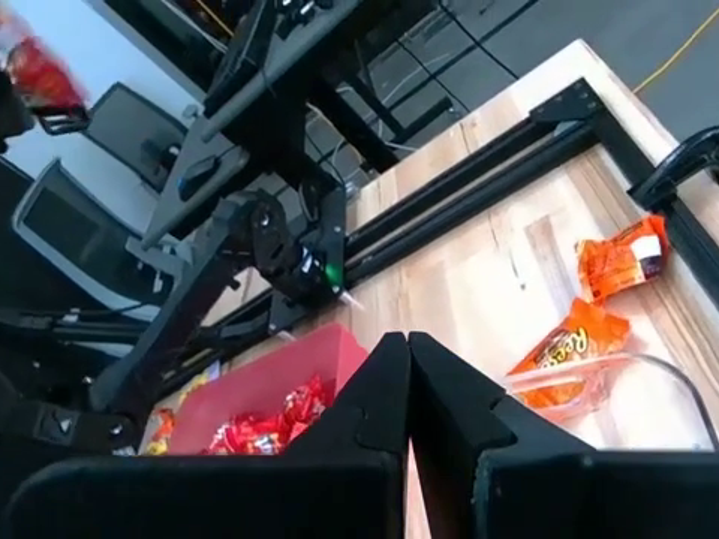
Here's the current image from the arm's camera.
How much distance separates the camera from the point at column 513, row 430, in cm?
It's about 6.3 centimeters away.
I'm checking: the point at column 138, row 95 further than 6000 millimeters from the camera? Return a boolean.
False
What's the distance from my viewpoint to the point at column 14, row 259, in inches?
Roughly 69.1 inches.
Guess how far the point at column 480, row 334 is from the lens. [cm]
42.1 centimeters, roughly.
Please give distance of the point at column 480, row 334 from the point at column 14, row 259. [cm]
They're about 190.3 centimeters apart.
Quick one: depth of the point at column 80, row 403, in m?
Maybe 0.516 meters.
